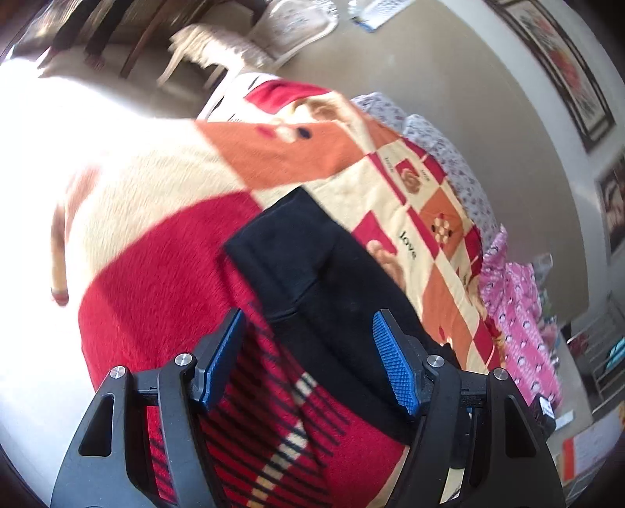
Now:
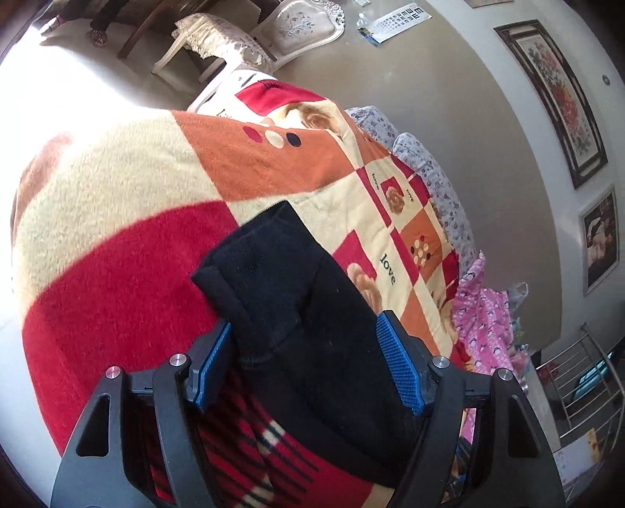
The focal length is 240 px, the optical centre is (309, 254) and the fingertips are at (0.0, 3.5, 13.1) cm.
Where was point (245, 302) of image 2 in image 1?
[270, 269]
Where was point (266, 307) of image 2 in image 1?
[288, 272]
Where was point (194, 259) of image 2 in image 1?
[229, 236]
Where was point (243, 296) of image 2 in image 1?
[268, 263]
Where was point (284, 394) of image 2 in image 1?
[310, 344]
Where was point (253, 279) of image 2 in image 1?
[276, 251]
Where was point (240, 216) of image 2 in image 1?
[264, 202]
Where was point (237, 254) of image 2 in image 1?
[261, 231]
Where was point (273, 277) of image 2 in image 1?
[293, 248]
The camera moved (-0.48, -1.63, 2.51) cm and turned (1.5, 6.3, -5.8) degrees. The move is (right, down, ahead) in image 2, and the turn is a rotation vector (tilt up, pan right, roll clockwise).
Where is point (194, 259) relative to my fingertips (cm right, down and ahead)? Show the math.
Match in image 1: (229, 236)
Lens distortion: small
With the camera's turn undone = (229, 236) rotated by (-1.5, -6.3, 5.8) degrees = (201, 232)
Shift in y = 232 - 259 = -27 px
Pixels from centre = 232 - 254 = -22 px
Depth = (focal length * move down - pixels from centre * move ahead) / shift = (240 * (-1.63) - (-22) * 2.51) / (-27) = (-391.2 - (-55.22)) / (-27) = -335.98 / (-27) = 12.4 cm
Right of the camera: about -6.5 cm
Down from the camera: about 0.3 cm
From the fingertips = (right, down, depth) - fingertips = (-6.5, 0.3, 12.4) - (0.0, 3.5, 13.1) = (-6.5, -3.2, -0.7) cm
Between the fingers? no
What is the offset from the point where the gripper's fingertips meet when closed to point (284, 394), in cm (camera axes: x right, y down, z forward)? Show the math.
Match in image 1: (310, 344)
Lens distortion: too large to triangulate
Depth: about 11.2 cm
Right of the camera: about -1.3 cm
Down from the camera: about 7.5 cm
From the fingertips = (right, down, depth) - fingertips = (-1.3, 7.5, 11.2) - (0.0, 3.5, 13.1) = (-1.3, 4.0, -1.9) cm
Between the fingers? no
